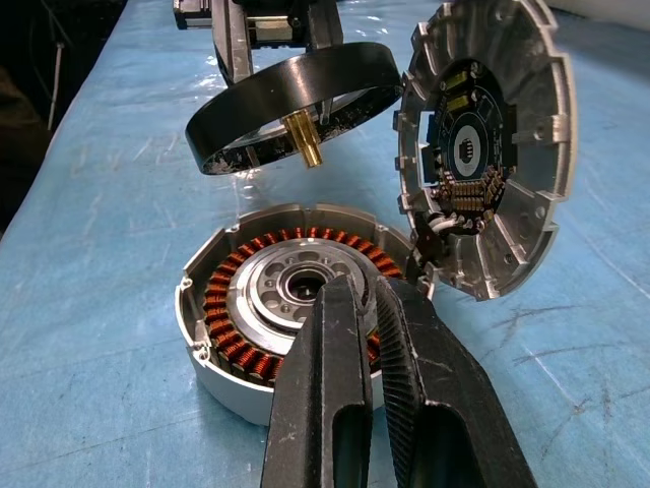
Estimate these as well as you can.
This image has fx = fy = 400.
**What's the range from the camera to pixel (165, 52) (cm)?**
It's roughly 48.5 cm from the lens.

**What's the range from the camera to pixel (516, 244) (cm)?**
It's roughly 10.2 cm from the lens.

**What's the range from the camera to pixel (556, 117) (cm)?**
It's roughly 8.3 cm from the lens.

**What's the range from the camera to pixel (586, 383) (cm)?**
It's roughly 15.3 cm from the lens.

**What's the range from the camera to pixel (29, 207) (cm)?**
It's roughly 24.5 cm from the lens.

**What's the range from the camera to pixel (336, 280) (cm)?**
It's roughly 9.4 cm from the lens.

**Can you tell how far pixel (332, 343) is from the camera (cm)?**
7.1 cm, roughly.

